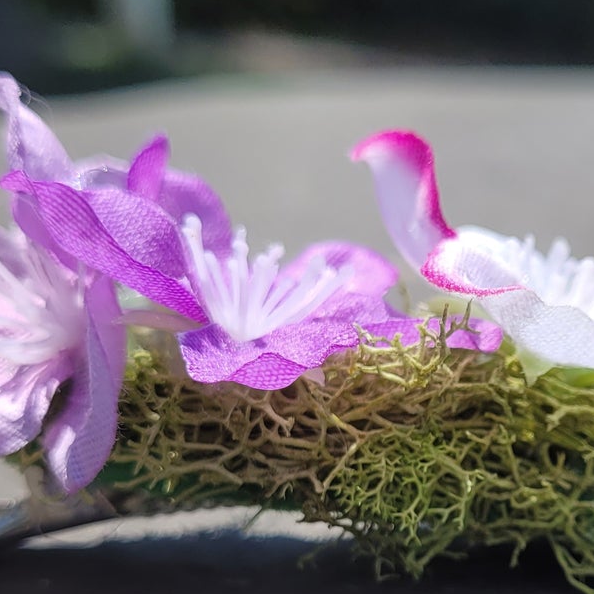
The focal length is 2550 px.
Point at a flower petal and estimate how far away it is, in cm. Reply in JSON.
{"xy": [89, 394], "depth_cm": 17.4}
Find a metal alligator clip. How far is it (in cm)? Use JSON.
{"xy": [8, 525], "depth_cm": 18.9}
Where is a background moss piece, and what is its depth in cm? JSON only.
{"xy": [513, 471], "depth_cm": 18.2}
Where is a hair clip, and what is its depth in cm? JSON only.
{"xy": [413, 392], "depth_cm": 17.9}
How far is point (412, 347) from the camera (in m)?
0.180
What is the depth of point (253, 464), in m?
0.180
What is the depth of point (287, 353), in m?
0.172
